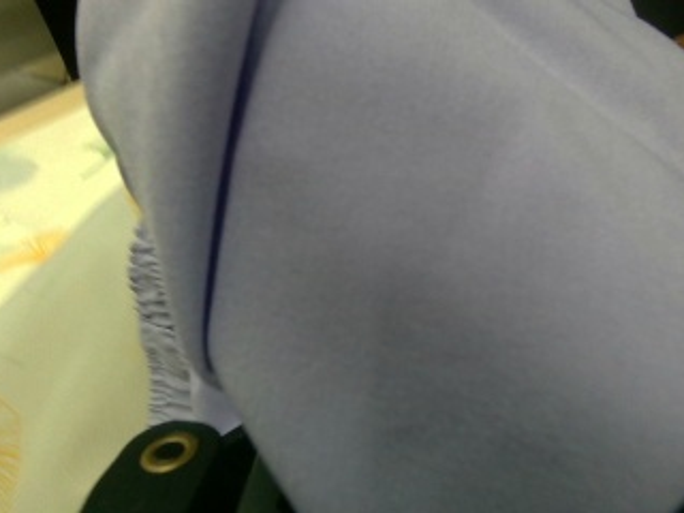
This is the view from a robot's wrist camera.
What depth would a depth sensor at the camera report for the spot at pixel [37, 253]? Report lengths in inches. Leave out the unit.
12.9
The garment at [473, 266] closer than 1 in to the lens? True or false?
false
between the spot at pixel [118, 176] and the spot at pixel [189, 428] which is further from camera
spot at pixel [118, 176]
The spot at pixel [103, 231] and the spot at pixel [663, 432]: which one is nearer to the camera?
spot at pixel [663, 432]
